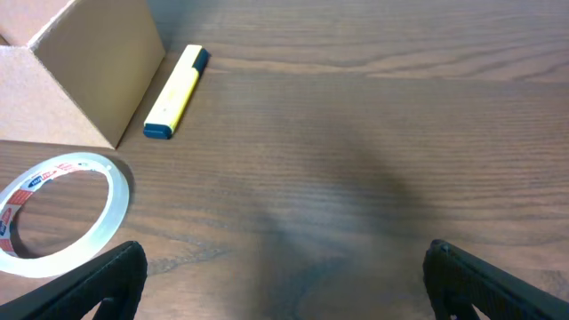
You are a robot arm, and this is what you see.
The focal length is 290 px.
In this picture, how far from the camera is point (302, 66), in inches?
=> 11.8
depth from camera for point (156, 20)
Answer in inches.
=> 14.0
Which one is more in the foreground, point (35, 17) or point (317, 236)?
=> point (317, 236)
What's the depth of point (60, 102) in this frame, in inches?
=> 8.0
Give the depth of point (516, 181) relative to the camera. Answer in inches.
=> 8.6
What depth would a depth sensor at the camera report for point (163, 84), in inches?
=> 11.4
